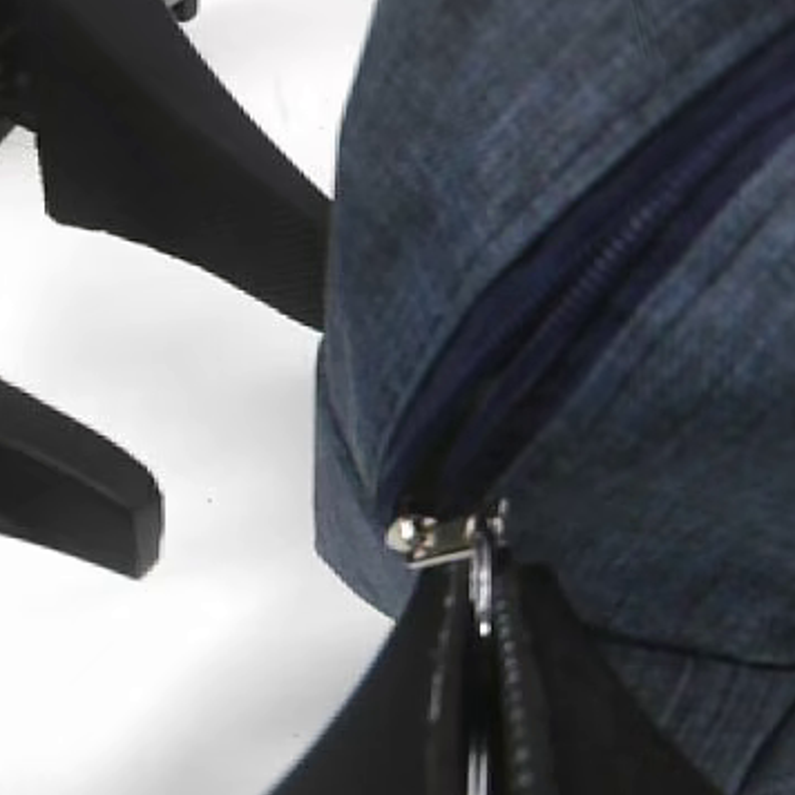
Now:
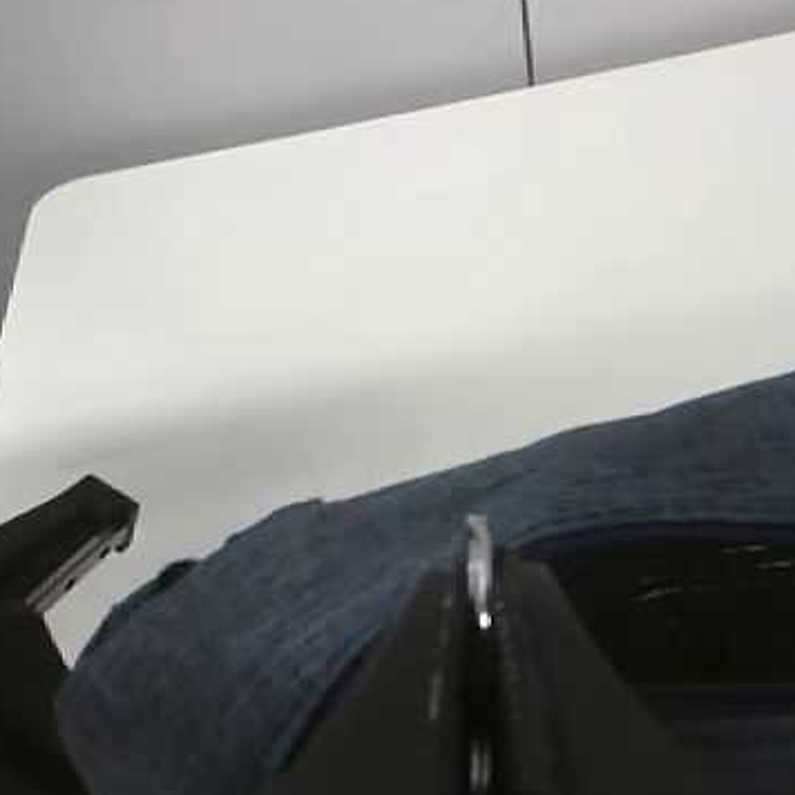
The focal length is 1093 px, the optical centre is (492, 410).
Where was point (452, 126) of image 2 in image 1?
out of view
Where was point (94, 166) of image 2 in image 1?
out of view
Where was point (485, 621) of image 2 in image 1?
on the gripper
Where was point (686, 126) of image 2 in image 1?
out of view
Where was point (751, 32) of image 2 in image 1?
out of view
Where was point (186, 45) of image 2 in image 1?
out of view
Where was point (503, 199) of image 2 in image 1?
out of view
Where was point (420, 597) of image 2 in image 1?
on the gripper
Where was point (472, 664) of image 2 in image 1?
on the gripper
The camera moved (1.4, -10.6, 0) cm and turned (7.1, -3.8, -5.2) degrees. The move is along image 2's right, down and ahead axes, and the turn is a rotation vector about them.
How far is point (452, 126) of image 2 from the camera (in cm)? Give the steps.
Same point in image 1: out of view, so can't triangulate
Estimated depth: about 66.8 cm
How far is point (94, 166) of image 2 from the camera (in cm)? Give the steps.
Same point in image 1: out of view, so can't triangulate
Estimated depth: about 69.4 cm
